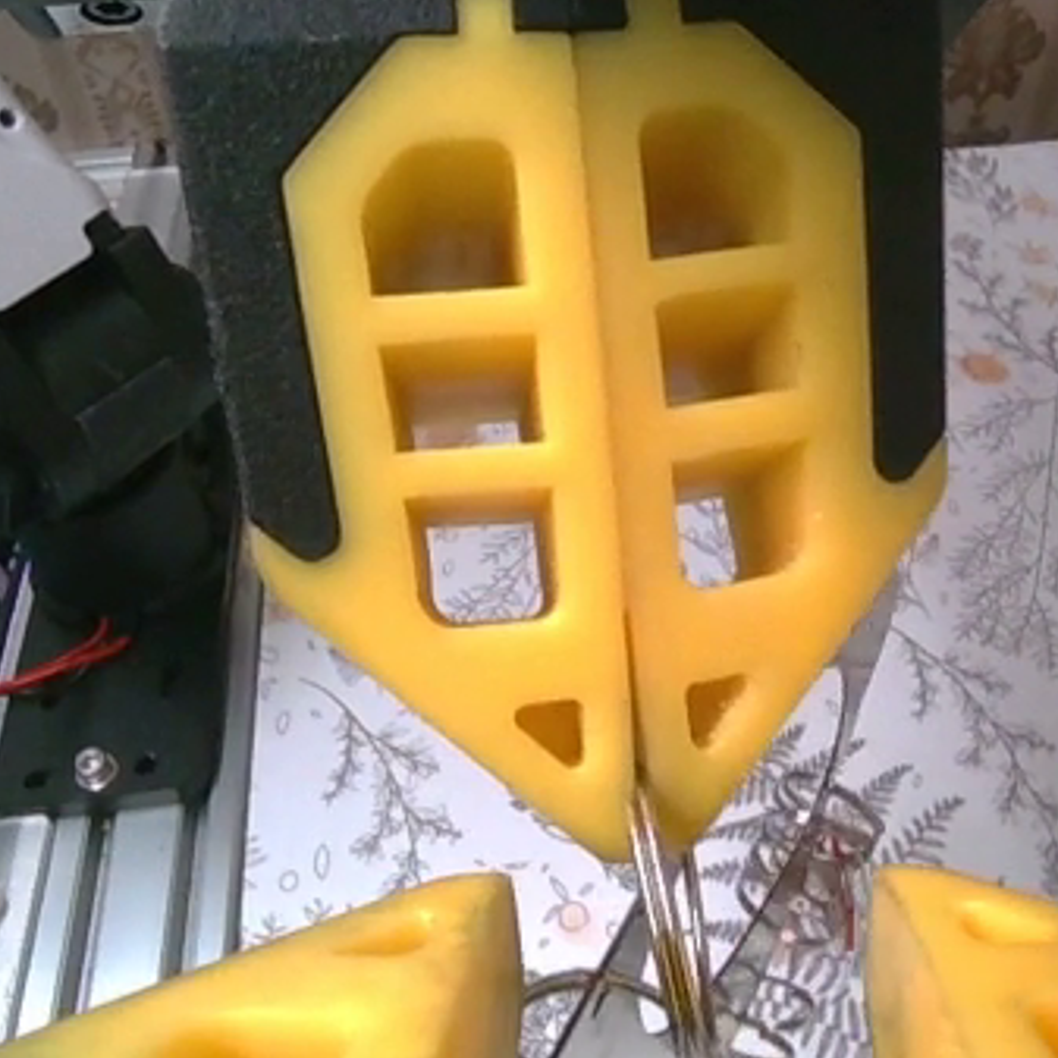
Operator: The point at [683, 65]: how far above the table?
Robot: Its height is 33.0 cm.
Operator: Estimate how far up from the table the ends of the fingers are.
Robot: I'd estimate 27.8 cm.
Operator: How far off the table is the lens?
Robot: The camera is at 37.0 cm.
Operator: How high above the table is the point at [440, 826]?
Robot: It's 0.0 cm up.
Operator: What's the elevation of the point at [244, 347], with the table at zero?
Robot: It's 31.7 cm up.
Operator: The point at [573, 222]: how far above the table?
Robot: It's 32.2 cm up.
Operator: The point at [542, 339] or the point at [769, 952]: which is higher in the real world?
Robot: It's the point at [542, 339].
